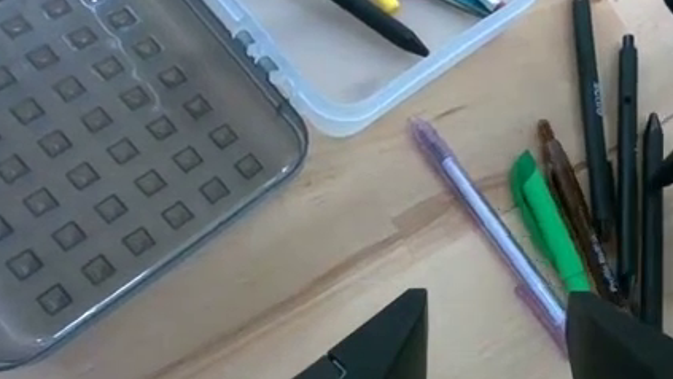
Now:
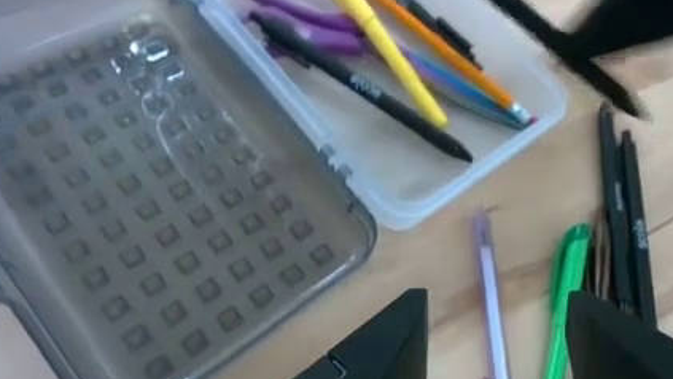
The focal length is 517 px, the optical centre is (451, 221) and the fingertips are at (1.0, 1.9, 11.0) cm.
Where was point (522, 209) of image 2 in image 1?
[486, 111]
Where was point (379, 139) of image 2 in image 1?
[312, 26]
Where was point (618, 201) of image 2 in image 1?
[597, 104]
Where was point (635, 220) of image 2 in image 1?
[616, 125]
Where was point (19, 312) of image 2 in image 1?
out of view
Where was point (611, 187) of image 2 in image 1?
[589, 87]
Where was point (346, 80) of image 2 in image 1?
out of view
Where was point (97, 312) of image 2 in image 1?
out of view
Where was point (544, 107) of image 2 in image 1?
out of view
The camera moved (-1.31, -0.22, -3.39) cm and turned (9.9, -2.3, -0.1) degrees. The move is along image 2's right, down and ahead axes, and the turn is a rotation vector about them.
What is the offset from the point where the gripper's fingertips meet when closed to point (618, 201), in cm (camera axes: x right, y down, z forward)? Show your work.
Match in image 1: (597, 104)
Lens distortion: small
With the camera's turn undone = (597, 104) rotated by (-9.9, 2.3, 0.1) degrees = (616, 195)
Disparity in y = 195 - 201 = -6 px, too small to triangulate
Depth by eye ≈ 30.1 cm
Right of the camera = (x - centre x) * depth / focal length = (618 - 451) * 30.1 / 517 = 9.7 cm
Down from the camera = (y - centre y) * depth / focal length = (201 - 221) * 30.1 / 517 = -1.2 cm
From the fingertips = (right, down, depth) - fingertips = (9.7, -1.2, 30.1) - (1.0, 1.9, 11.0) = (8.7, -3.1, 19.1) cm
If I closed now, would that point be between the fingertips? no
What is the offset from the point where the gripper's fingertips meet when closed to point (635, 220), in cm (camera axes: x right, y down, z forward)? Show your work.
Match in image 1: (616, 125)
Lens distortion: small
With the camera's turn undone = (616, 125) rotated by (-9.9, 2.3, 0.1) degrees = (636, 215)
Disparity in y = 215 - 220 = -5 px, too small to triangulate
Depth by eye ≈ 29.9 cm
Right of the camera = (x - centre x) * depth / focal length = (635 - 451) * 29.9 / 517 = 10.6 cm
Down from the camera = (y - centre y) * depth / focal length = (220 - 221) * 29.9 / 517 = -0.1 cm
From the fingertips = (right, down, depth) - fingertips = (10.6, -0.1, 29.9) - (1.0, 1.9, 11.0) = (9.6, -2.0, 18.9) cm
If I closed now, would that point be between the fingertips? no
